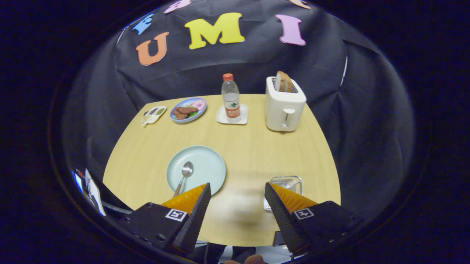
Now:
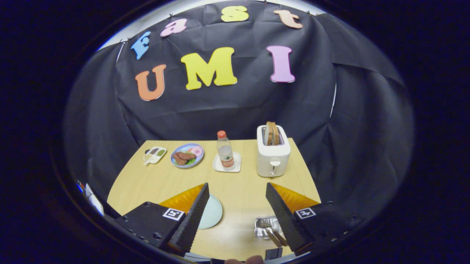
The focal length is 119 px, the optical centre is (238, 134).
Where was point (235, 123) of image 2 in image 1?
[241, 78]
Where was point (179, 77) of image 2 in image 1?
[182, 40]
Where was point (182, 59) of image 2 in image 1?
[186, 25]
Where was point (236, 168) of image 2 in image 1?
[243, 120]
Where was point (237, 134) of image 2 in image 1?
[243, 88]
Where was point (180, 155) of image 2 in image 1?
[181, 109]
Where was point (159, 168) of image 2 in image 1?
[158, 127]
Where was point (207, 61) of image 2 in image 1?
[212, 24]
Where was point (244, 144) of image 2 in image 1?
[251, 99]
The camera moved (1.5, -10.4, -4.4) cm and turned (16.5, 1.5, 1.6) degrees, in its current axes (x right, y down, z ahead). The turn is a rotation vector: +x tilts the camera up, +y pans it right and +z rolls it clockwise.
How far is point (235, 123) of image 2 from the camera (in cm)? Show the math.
Same point in image 1: (241, 78)
Lens distortion: too large to triangulate
Depth by eye ≈ 80.8 cm
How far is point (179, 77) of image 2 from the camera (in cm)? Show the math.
Same point in image 1: (182, 40)
Lens distortion: too large to triangulate
Depth by eye ≈ 63.4 cm
